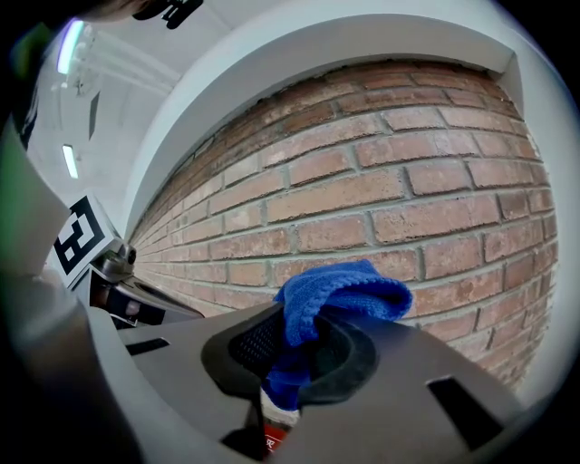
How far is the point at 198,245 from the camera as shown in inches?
14.20

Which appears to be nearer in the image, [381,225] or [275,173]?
[381,225]

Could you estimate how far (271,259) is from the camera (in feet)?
0.82

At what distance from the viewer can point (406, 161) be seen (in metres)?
0.16

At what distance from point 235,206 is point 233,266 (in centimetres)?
13.8

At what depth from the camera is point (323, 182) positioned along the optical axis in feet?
0.70

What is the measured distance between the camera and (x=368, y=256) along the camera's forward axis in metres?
0.18

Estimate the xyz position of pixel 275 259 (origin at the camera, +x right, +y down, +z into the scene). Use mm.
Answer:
(-30, 47, 246)

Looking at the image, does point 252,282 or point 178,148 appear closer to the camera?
point 252,282

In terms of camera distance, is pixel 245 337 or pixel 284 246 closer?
pixel 245 337

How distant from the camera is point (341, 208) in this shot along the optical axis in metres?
0.20

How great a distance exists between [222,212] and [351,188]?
0.950 feet

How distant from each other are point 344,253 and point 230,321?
0.567 feet

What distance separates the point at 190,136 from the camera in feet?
1.02

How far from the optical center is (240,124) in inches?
12.41

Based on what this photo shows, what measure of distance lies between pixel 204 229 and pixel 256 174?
218 millimetres

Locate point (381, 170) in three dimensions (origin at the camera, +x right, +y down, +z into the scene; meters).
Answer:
(0.136, -0.096, 0.176)
